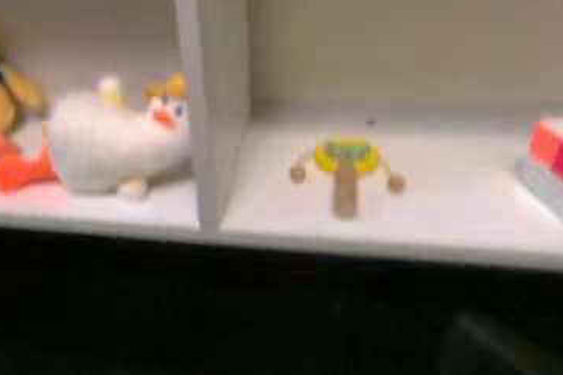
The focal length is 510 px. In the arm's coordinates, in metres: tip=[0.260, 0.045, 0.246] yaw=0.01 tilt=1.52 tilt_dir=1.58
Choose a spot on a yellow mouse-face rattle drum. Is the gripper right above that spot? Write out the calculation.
Yellow mouse-face rattle drum: at (346, 157)
Spot straight below the gripper: below the picture
Gap right in the picture ≈ 0.087 m
Gap up in the picture ≈ 0.272 m
Picture right, in the arm's axes = (cos(yaw), sin(yaw)) = (cos(0.01), sin(0.01)) = (1.000, 0.010)
Picture up, in the arm's axes = (-sin(yaw), cos(yaw)) = (-0.010, 1.000)
Move = gap right × picture right + gap up × picture up = 0.087 × (1.000, 0.010) + 0.272 × (-0.010, 1.000) = (0.084, 0.273) m
Goal = tip + move = (0.260, 0.045) + (0.084, 0.273) = (0.344, 0.318) m
Length of the move = √(0.084² + 0.273²) = 0.286 m
Lined up (within 0.02 m)? 0.286 ≥ 0.02, so no
